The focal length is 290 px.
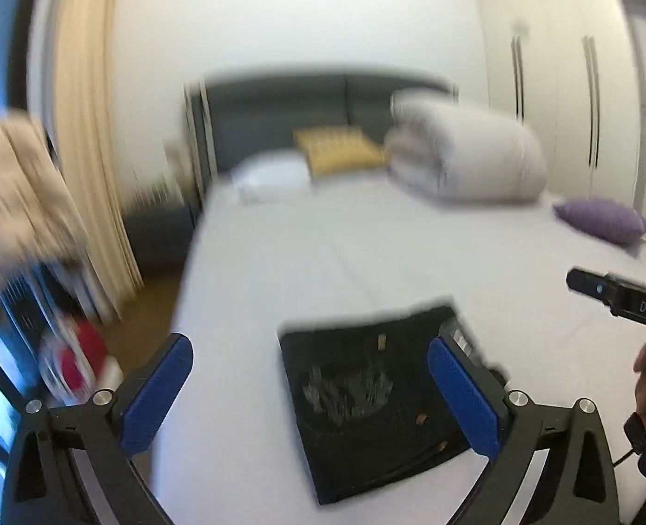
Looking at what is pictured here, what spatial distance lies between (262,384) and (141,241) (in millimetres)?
1415

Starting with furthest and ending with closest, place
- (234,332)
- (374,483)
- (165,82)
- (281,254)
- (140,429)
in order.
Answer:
(165,82), (281,254), (234,332), (374,483), (140,429)

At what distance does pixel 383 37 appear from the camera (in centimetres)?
149.8

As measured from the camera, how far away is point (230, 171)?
1.568 m

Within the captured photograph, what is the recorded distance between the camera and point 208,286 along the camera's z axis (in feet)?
2.014

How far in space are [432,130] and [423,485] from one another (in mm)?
1062

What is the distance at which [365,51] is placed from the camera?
152.3 centimetres

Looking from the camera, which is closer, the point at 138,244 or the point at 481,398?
the point at 481,398

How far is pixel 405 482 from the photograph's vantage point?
0.766 feet

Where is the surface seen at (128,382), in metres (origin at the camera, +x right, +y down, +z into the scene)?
(-0.063, 0.039, 0.071)

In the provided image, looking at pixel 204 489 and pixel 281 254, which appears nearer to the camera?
pixel 204 489

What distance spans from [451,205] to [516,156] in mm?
359

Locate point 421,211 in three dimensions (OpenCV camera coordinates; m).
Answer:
(0.351, -0.181, 0.961)

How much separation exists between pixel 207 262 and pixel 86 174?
0.945m

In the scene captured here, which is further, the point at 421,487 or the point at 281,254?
the point at 281,254

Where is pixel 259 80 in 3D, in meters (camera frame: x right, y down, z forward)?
(-0.370, -1.085, 1.417)

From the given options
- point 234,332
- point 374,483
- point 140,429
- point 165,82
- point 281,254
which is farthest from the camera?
point 165,82

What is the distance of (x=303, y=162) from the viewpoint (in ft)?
4.509

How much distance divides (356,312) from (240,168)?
4.345ft

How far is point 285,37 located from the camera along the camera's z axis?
1.379 m

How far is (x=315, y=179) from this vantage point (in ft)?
4.270

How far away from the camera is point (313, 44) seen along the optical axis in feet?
4.718

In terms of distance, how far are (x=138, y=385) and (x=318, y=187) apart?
1.298 m
